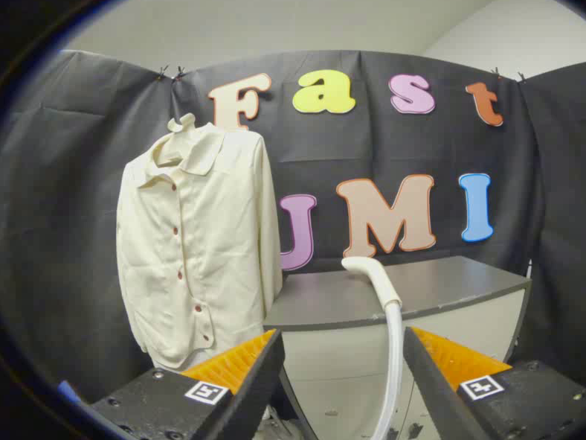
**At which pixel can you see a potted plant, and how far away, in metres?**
I can't tell, because I don't see any potted plant.

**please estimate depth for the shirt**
about 0.470m

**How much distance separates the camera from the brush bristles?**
The camera can't see the brush bristles from here.

